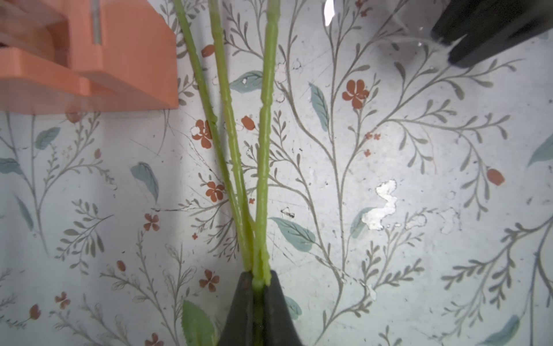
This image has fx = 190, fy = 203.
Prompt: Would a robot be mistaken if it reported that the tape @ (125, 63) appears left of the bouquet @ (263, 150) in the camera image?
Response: No.

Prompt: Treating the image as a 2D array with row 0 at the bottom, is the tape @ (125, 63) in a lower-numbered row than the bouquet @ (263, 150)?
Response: No.

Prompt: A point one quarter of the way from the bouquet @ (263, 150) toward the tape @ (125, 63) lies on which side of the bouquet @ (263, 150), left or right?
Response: Left.

